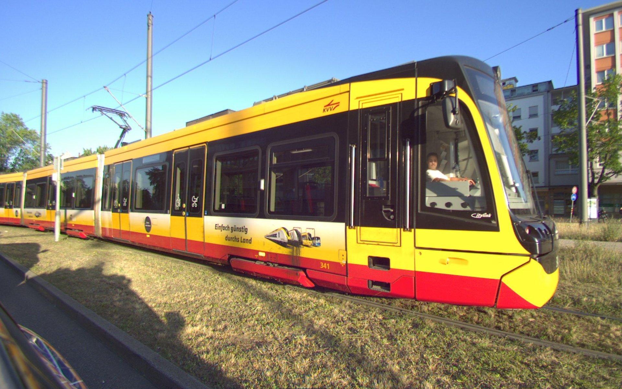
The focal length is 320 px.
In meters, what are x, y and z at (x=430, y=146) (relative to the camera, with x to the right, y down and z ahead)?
(2.25, -0.83, 5.86)

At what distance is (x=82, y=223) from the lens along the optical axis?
12447 millimetres

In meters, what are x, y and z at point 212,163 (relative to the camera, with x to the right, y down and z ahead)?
(-2.03, -0.63, 7.01)

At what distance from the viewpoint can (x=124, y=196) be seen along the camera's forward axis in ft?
32.3

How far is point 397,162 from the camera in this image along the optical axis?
414cm

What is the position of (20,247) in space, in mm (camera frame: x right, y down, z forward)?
(-9218, 1701, 10413)

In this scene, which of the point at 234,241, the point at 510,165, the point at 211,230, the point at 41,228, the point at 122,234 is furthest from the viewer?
the point at 41,228

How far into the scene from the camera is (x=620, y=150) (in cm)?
3364

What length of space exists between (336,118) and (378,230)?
164 cm

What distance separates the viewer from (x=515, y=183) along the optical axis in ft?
16.7

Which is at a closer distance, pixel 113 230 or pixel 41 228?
pixel 113 230

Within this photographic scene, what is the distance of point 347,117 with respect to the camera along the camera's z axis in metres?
4.53

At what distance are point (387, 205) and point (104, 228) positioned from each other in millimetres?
10461

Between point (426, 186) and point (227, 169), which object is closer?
point (426, 186)

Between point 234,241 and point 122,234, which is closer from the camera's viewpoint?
point 234,241

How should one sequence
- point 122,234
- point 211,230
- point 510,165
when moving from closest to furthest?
point 510,165
point 211,230
point 122,234

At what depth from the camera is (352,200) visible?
14.4 feet

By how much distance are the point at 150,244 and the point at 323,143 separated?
613 cm

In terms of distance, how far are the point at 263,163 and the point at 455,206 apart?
3298mm

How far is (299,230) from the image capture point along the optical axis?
5.03 meters

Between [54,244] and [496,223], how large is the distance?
534 inches

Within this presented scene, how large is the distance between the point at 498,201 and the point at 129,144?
986 centimetres

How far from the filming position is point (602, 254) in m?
8.00
